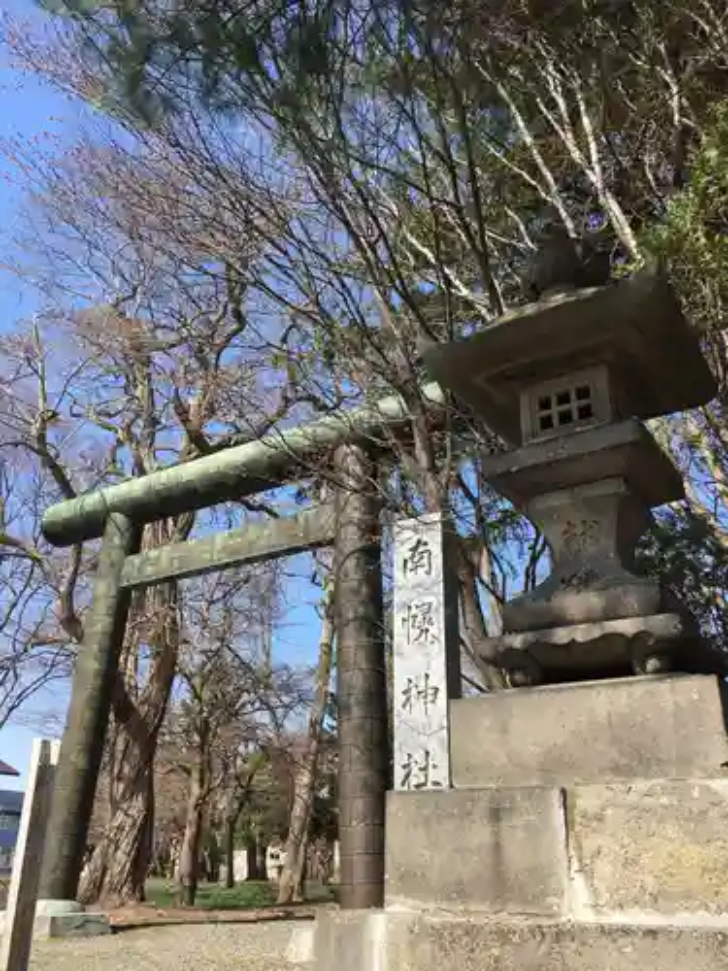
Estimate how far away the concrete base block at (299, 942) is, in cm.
623.8
